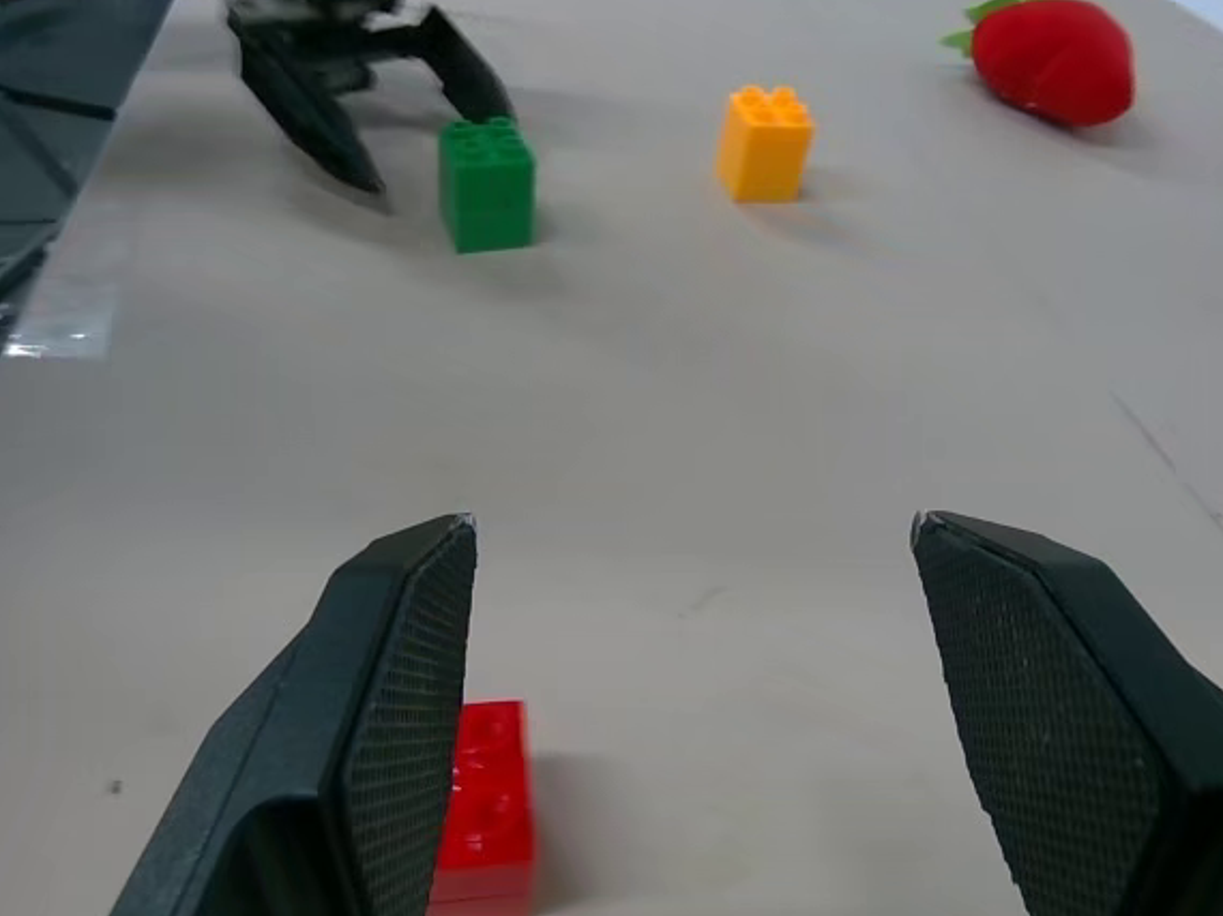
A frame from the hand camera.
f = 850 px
Query: distance from camera to the red cube near column 485, row 861? Roughly is fine.
Result: 152 mm
Query: Would the green cube near column 485, row 157 go between two walls 60 mm apart? True or false?
Result: True
Query: Roughly how long would you say the green cube near column 485, row 157 is? Roughly is fine.
Result: 50 mm
Query: To grasp the yellow-orange cube near column 767, row 131, what opening width is needed? Roughly is fine.
Result: 40 mm
Query: Is it the green cube near column 485, row 157 or the yellow-orange cube near column 767, row 131 that's farther from the camera?
Result: The yellow-orange cube
Query: Now find how far the red cube near column 485, row 861 is from the green cube near column 485, row 157. Roughly is fine.
Result: 247 mm
